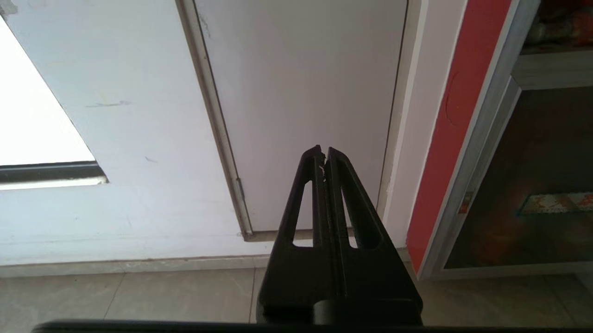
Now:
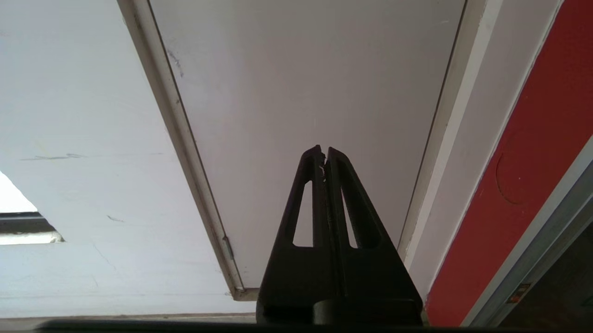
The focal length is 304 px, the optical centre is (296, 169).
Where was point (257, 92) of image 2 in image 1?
[264, 49]
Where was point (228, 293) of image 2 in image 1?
[239, 234]
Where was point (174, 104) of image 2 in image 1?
[202, 59]
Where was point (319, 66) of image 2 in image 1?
[309, 27]
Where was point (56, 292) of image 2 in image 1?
[96, 235]
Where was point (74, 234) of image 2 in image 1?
[117, 175]
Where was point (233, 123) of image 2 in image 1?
[246, 75]
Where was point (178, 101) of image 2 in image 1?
[205, 57]
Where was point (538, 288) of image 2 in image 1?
[480, 199]
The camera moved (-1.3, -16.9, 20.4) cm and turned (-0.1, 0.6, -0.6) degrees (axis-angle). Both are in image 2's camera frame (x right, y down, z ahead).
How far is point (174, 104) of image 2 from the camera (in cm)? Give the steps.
Match in image 1: (202, 59)
Lens distortion: small
Corrected for the turn = (202, 59) rotated by (0.1, -0.6, 0.6) degrees = (200, 57)
Disparity in y = 57 - 104 = -47 px
Pixels from centre = 57 - 169 = -112 px
Depth = (focal length * move down - pixels from centre * move ahead) / disparity = (304 * (-16.9) - (-112) * 20.4) / (-47) = (-5137.6 - (-2284.8)) / (-47) = -2852.8 / (-47) = 60.7 cm
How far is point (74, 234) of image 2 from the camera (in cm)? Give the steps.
Match in image 1: (117, 175)
Lens distortion: small
Corrected for the turn = (117, 175) rotated by (0.1, -0.6, 0.6) degrees = (113, 173)
Disparity in y = 173 - 234 = -61 px
Pixels from centre = 173 - 169 = 4 px
Depth = (focal length * move down - pixels from centre * move ahead) / disparity = (304 * (-16.9) - 4 * 20.4) / (-61) = (-5137.6 - 81.6) / (-61) = -5219.2 / (-61) = 85.6 cm
